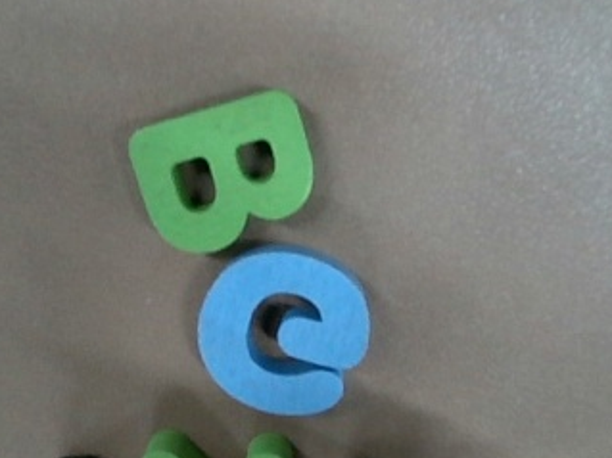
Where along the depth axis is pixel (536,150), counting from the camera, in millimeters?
Depth: 139 millimeters.
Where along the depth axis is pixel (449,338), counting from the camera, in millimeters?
Depth: 146 millimeters.
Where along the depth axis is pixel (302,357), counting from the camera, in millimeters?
Depth: 139 millimeters.
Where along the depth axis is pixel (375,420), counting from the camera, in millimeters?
Depth: 149 millimeters.
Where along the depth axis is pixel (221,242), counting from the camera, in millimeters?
Depth: 135 millimeters.
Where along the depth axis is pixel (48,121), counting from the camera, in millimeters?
Depth: 138 millimeters.
